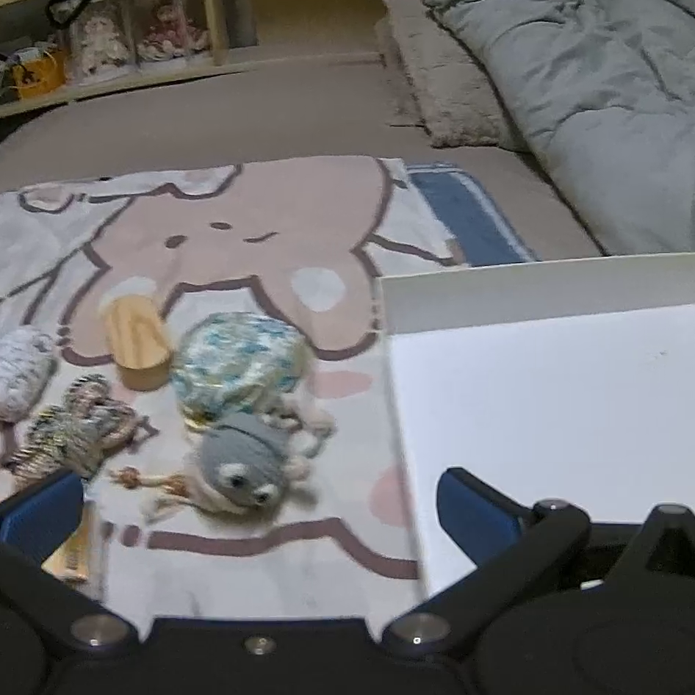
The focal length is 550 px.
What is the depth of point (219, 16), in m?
0.999
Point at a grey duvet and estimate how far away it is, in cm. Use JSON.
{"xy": [671, 107], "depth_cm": 47.3}
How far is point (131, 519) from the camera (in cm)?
29.7
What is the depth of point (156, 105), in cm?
95.8
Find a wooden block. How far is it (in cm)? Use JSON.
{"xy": [136, 333], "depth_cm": 40.5}
